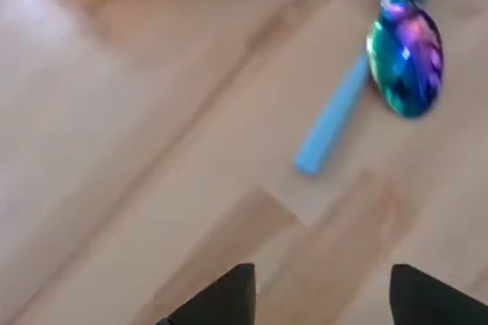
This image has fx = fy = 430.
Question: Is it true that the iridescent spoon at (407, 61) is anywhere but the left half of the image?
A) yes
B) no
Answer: A) yes

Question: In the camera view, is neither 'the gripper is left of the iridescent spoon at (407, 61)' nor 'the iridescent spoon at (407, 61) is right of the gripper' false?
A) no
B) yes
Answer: B) yes

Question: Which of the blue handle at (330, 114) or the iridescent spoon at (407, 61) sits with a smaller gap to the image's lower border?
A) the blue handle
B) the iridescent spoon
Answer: A) the blue handle

